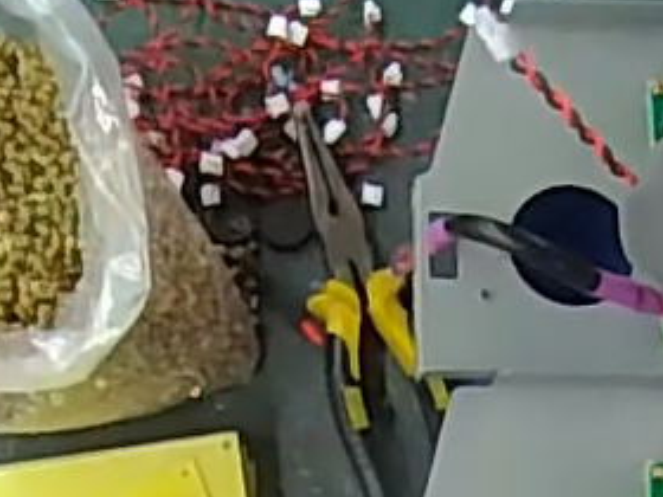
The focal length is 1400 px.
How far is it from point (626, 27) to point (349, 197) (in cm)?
15.3

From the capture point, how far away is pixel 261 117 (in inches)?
26.76

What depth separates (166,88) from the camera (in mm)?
682

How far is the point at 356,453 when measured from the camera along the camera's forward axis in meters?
0.615

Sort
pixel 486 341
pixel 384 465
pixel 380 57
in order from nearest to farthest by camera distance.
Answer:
pixel 486 341 → pixel 384 465 → pixel 380 57

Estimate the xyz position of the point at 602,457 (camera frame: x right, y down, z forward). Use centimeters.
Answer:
(10.8, 8.3, 55.1)

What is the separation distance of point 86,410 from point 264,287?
5.18 inches

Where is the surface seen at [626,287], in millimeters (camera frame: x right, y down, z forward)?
(117, 16, 553)

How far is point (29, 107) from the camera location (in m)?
0.593

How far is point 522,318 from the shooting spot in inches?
22.61

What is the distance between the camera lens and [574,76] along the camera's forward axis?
601mm

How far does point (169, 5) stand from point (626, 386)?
12.09 inches

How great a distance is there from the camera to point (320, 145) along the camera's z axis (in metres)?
0.681

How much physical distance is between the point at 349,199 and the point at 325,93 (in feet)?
0.197

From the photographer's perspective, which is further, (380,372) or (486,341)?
(380,372)

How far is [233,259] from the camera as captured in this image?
666mm

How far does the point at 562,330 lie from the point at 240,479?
5.97 inches

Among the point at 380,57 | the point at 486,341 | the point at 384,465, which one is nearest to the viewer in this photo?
the point at 486,341

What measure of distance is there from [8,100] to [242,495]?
0.194 m

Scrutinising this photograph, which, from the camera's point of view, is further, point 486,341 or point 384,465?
point 384,465

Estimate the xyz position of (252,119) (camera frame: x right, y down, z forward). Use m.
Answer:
(-0.038, -0.062, 0.679)

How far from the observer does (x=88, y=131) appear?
53.7cm

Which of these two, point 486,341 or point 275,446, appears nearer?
point 486,341
